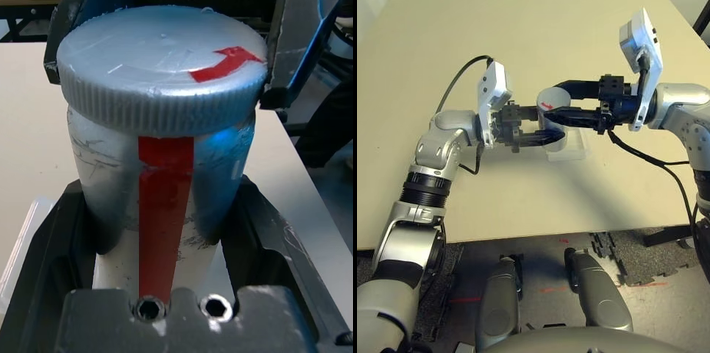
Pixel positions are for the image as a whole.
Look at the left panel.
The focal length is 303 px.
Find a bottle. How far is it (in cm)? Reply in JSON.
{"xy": [168, 214], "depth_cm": 8.2}
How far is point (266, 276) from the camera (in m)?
0.081
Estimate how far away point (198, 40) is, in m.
0.077
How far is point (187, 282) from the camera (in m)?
0.108
